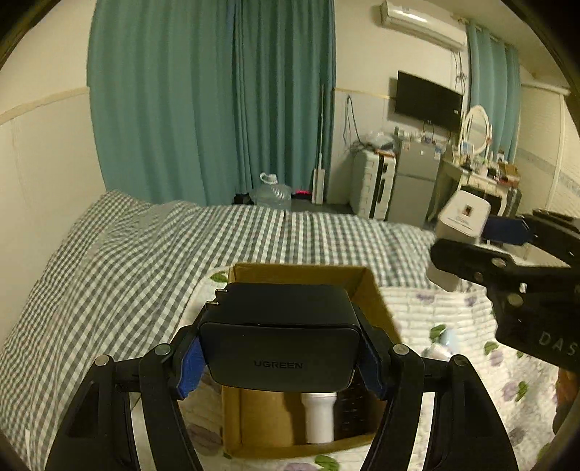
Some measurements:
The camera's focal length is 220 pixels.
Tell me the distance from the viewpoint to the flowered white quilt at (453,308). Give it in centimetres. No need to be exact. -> About 33 centimetres from the camera.
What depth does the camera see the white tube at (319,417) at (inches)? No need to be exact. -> About 8 inches from the camera.
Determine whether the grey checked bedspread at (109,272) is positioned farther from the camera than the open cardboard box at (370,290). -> yes
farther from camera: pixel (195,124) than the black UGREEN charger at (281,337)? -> yes
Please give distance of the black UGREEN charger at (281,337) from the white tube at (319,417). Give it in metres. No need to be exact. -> The distance is about 0.21 metres.
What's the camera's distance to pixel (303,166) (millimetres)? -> Estimated at 2108 millimetres.
